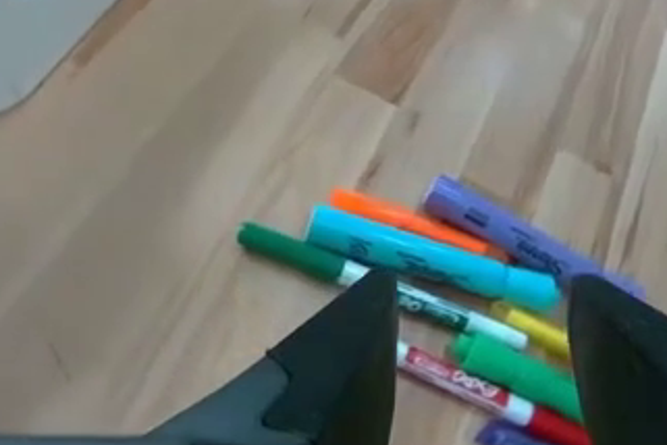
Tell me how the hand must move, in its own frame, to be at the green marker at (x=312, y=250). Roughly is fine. 6cm to the left, then 7cm down, then 17cm forward
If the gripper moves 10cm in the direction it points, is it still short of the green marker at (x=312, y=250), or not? Yes
